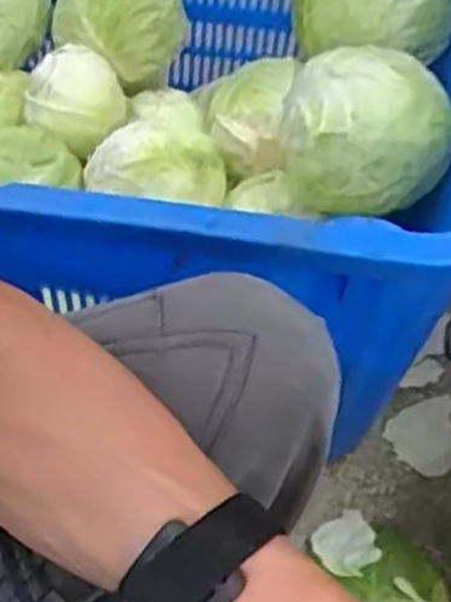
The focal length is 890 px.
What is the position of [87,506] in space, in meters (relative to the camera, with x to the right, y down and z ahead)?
(-0.051, 0.077, 0.324)

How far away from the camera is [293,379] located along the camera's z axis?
1.285 feet

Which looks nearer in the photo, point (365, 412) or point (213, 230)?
point (213, 230)

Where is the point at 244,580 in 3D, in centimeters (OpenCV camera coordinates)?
(0.7, 10.0, 31.4)

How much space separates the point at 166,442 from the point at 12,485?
0.062 meters

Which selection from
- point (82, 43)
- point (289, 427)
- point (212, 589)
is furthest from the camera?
point (82, 43)

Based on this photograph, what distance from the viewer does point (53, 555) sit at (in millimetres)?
341

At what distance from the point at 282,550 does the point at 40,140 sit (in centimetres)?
51.7

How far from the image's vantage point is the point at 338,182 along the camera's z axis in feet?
2.308

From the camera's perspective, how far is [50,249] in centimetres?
54.9

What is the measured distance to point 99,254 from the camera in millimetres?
547

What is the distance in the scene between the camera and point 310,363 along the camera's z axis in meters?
0.399

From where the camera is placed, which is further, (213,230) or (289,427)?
(213,230)

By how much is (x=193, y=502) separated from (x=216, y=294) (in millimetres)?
116

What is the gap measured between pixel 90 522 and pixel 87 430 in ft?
0.113

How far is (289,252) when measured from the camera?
0.530 metres

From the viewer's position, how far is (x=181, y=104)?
862 millimetres

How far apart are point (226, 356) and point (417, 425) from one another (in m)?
0.524

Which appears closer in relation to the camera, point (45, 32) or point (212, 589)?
point (212, 589)

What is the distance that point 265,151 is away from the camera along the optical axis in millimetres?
801

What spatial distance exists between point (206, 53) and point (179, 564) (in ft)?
2.536

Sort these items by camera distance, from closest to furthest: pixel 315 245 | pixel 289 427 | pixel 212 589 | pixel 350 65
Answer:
pixel 212 589 < pixel 289 427 < pixel 315 245 < pixel 350 65

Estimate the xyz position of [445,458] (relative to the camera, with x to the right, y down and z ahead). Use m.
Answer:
(0.201, 0.146, 0.837)
